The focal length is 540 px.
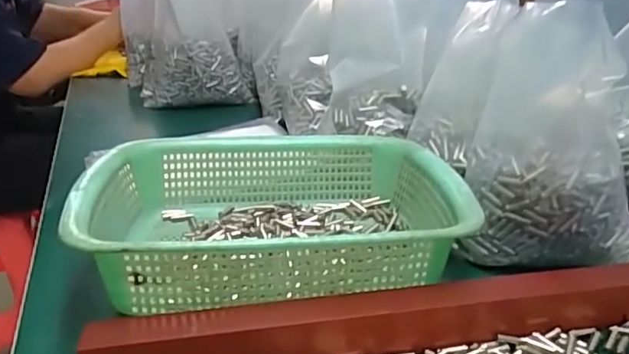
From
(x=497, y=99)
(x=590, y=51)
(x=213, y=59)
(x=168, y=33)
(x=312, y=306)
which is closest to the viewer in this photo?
(x=312, y=306)

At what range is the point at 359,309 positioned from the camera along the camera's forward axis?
1.145 feet

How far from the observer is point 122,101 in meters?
1.03

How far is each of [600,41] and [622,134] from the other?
0.412 feet

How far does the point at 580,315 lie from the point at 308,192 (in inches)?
11.00

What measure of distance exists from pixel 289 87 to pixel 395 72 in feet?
0.65

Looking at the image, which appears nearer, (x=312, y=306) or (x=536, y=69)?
(x=312, y=306)

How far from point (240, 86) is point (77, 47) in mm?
502

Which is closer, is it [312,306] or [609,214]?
[312,306]

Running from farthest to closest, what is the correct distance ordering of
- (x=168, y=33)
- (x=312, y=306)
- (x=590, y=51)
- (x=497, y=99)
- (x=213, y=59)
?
(x=168, y=33) > (x=213, y=59) > (x=497, y=99) > (x=590, y=51) > (x=312, y=306)

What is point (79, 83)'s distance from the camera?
43.37 inches

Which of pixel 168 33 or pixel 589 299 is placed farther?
pixel 168 33

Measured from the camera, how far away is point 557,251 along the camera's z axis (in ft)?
1.43

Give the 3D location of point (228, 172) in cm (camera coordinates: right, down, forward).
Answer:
(-8.7, -0.5, 54.5)

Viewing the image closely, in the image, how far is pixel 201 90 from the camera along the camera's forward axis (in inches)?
35.11

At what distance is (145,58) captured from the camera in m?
1.04

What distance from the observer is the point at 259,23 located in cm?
91.9

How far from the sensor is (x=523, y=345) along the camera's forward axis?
1.156 feet

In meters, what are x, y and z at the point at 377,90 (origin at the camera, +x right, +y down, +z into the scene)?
(0.070, -0.096, 0.598)

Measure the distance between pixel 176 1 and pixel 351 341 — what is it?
0.76m

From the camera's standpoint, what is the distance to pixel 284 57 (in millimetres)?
795

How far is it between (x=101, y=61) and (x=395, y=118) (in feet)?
2.70

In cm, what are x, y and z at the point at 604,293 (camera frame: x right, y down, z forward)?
(20.0, 8.0, 36.9)
